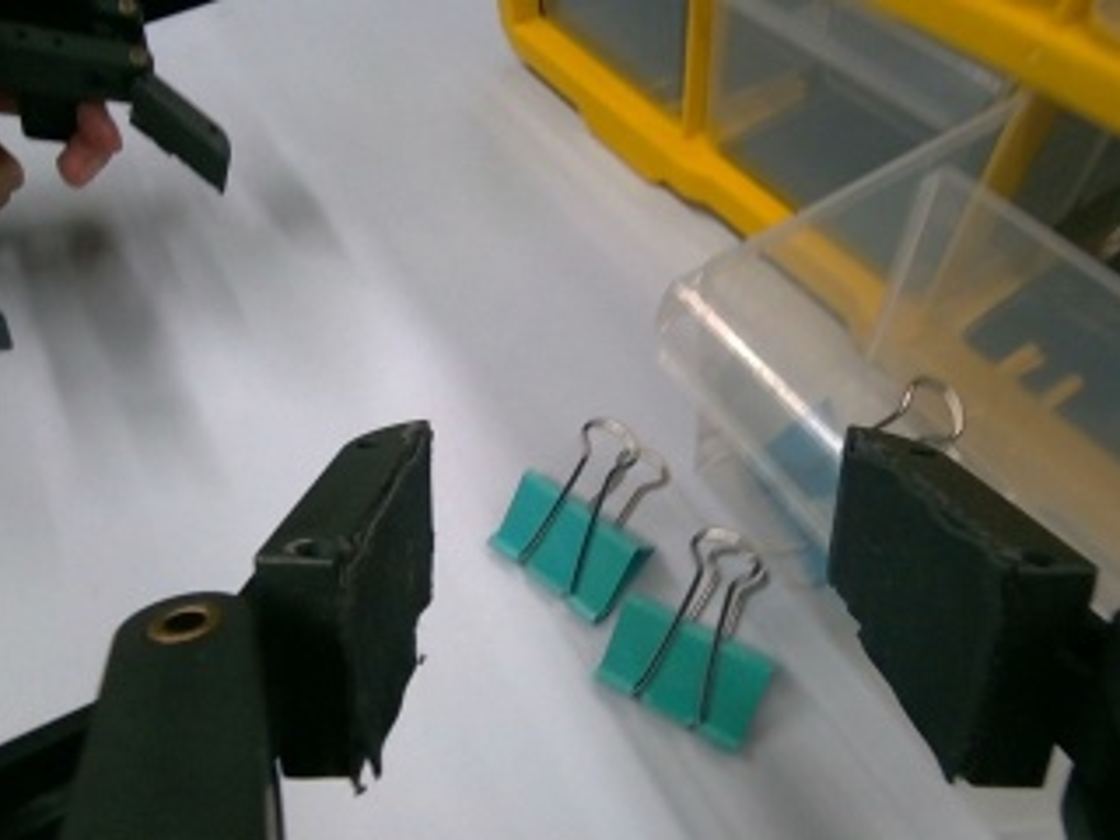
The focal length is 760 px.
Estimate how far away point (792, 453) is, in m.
0.144
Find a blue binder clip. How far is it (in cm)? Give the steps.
Position in the image: (582, 554)
Endpoints: (540, 472), (645, 554)
Size in pixels = sqrt((645 - 540)^2 + (554 - 472)^2) = 133 px
Actual size ≈ 3.9 cm
Depth = focal length * actual size / size in pixels = 760 * 3.9 / 133 = 22.3 cm
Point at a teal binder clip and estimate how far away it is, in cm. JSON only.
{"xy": [698, 673], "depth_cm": 19.7}
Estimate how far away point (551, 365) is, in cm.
27.6
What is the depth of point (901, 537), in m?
0.085
